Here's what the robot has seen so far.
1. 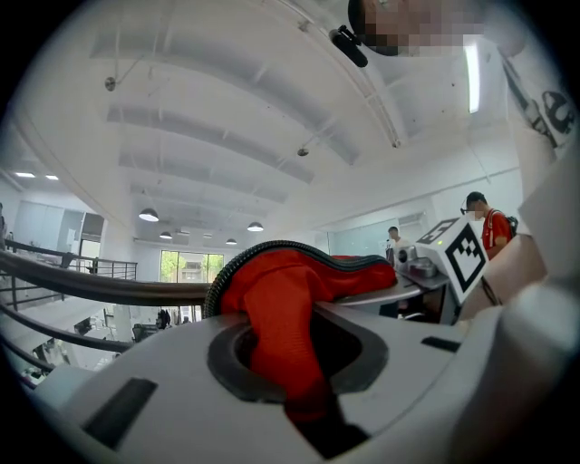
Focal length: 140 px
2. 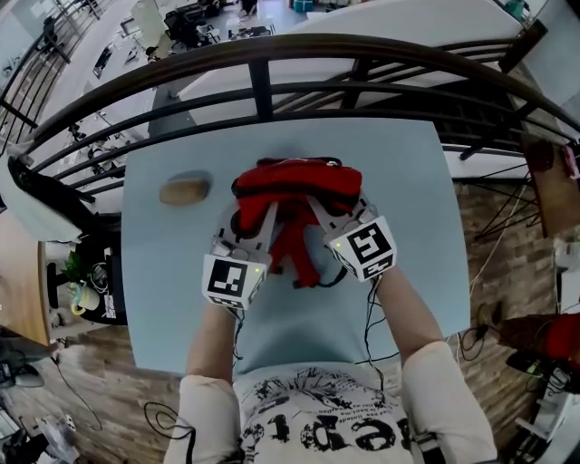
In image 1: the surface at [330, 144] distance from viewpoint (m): 2.69
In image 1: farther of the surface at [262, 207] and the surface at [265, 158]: surface at [262, 207]
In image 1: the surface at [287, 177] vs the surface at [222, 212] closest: surface at [287, 177]
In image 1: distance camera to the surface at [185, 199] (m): 4.15
